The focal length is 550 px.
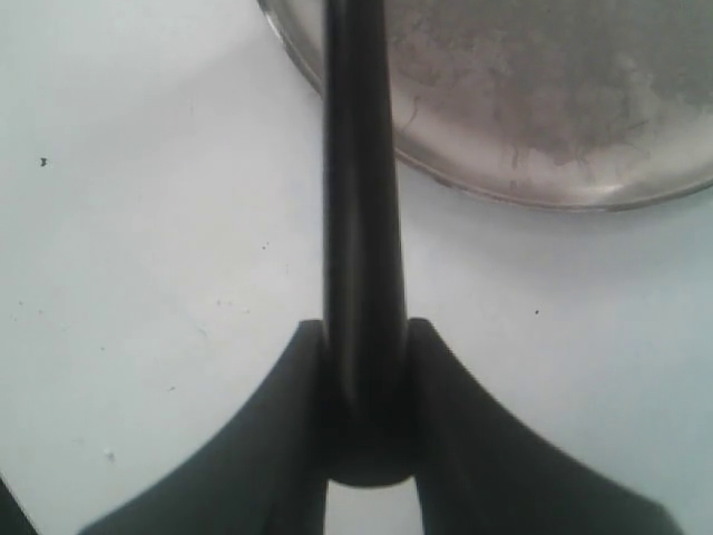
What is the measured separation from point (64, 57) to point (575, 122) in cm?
21.2

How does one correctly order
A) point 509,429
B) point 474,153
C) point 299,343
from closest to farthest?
1. point 509,429
2. point 299,343
3. point 474,153

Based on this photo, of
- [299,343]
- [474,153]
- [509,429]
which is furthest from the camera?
[474,153]

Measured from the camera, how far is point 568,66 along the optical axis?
230mm

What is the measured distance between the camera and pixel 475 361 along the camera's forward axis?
23.2cm

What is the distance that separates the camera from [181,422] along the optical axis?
0.723 ft

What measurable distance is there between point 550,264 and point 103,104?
0.20 m

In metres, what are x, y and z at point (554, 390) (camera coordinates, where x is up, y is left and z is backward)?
(-0.062, -0.084, -0.232)

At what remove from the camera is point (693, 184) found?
229 millimetres

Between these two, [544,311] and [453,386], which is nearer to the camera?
[453,386]

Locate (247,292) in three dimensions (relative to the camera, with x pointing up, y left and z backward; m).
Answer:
(-0.021, 0.044, -0.226)

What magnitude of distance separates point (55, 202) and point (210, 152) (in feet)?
0.21

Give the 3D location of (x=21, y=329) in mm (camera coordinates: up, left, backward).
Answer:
(-34, 131, -219)

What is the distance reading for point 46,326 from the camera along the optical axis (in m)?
0.22

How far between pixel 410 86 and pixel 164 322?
138 mm

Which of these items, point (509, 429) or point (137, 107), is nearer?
point (509, 429)

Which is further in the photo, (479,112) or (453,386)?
(479,112)

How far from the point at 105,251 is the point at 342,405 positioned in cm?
15.6

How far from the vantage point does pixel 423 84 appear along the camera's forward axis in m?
0.22

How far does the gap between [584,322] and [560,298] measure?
14 millimetres

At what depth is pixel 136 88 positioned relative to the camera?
22.8 centimetres

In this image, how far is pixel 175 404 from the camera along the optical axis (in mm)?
221

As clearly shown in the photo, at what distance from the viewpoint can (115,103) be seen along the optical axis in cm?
22.7
